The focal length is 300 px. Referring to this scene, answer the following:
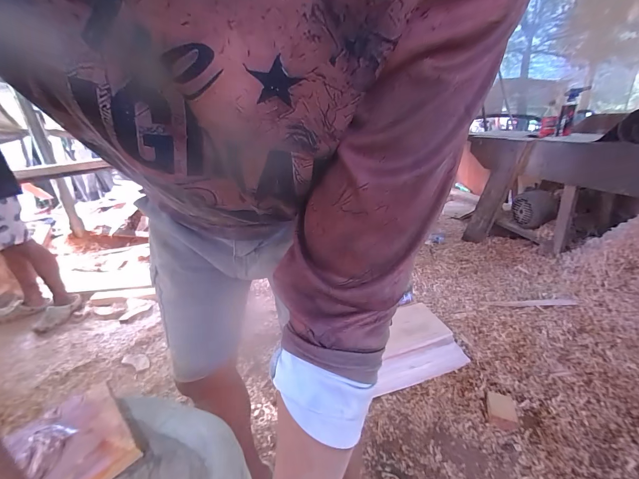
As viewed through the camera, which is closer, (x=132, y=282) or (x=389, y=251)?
(x=389, y=251)

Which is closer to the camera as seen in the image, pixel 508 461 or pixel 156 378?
pixel 508 461

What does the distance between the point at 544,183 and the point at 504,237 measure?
357mm

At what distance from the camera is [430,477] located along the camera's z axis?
2.717 ft

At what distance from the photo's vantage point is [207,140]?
0.20 meters

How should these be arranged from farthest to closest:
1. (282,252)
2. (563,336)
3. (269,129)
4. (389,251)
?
(563,336) > (282,252) > (389,251) > (269,129)

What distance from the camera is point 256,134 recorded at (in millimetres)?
172

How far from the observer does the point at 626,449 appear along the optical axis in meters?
0.85

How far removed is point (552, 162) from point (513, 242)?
49.6cm

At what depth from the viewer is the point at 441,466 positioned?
849 mm

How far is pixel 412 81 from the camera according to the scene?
6.35 inches

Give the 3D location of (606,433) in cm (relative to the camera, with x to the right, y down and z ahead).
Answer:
(86.8, 58.6, 89.8)

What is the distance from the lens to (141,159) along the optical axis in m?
0.20

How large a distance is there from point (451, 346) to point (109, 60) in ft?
4.06

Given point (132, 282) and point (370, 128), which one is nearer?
point (370, 128)

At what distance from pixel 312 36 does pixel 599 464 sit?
125.3 cm

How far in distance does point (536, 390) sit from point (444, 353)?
297 mm

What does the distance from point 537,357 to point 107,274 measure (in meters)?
2.64

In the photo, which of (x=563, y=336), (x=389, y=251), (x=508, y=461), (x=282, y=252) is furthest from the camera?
(x=563, y=336)

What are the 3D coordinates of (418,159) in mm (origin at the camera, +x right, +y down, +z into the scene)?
(61, -49, 181)

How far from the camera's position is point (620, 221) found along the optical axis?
130.6 centimetres

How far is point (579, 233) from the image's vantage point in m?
1.50

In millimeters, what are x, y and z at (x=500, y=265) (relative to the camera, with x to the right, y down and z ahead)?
(1015, 145, 1663)
